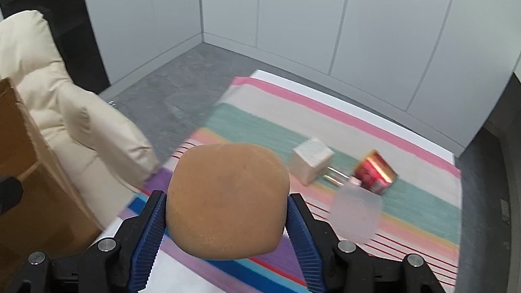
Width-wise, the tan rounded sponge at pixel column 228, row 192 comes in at 5.6 cm.
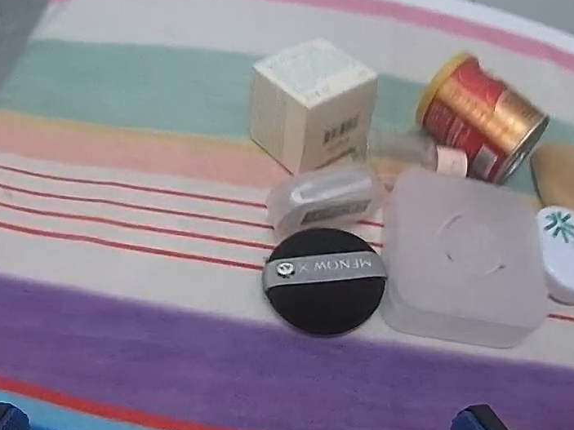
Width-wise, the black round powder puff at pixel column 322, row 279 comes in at 5.3 cm.
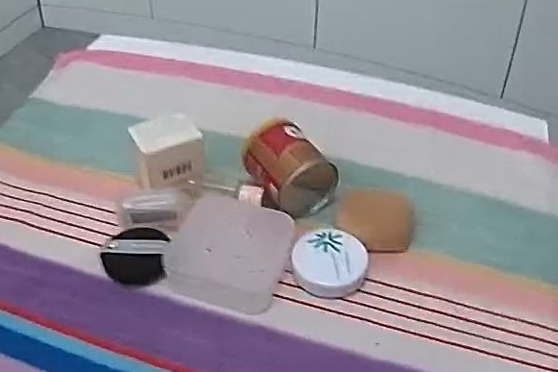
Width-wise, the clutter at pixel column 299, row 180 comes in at 5.3 cm.
